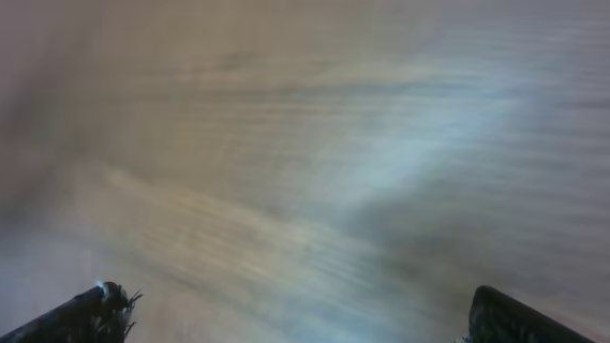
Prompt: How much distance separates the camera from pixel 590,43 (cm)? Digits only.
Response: 20.2

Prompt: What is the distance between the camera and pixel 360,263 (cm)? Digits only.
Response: 24.6

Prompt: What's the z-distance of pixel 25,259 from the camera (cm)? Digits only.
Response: 37.6

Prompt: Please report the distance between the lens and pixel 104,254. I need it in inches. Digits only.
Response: 13.1

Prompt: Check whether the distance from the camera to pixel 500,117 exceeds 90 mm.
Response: yes

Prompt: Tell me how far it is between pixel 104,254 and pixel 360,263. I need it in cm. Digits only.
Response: 25.1

